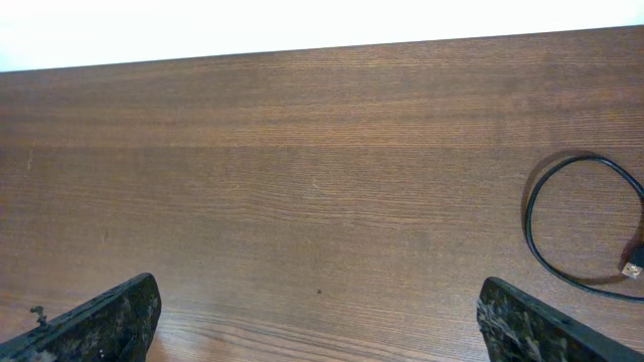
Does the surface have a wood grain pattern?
Yes, it does

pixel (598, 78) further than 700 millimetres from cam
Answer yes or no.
no

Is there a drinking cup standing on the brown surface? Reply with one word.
No

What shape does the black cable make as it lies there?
A curved loop

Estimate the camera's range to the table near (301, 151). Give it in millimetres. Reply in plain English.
Roughly 453 millimetres from the viewpoint.

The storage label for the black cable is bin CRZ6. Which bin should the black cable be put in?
The black cable should go in bin CRZ6.

